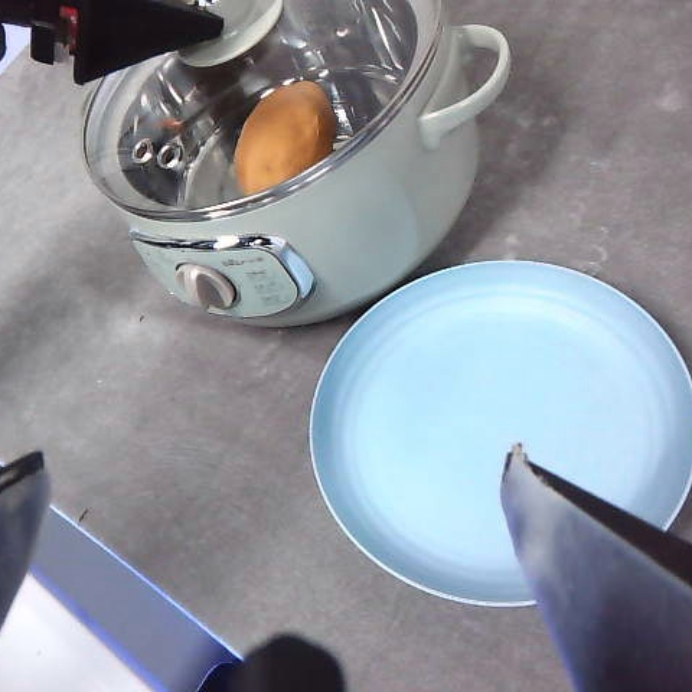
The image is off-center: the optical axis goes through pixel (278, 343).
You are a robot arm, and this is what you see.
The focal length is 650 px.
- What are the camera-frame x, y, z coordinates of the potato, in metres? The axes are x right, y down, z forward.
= (0.006, -0.134, 0.413)
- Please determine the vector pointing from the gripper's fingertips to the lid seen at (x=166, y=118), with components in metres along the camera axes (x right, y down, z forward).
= (-0.079, -0.186, 0.330)
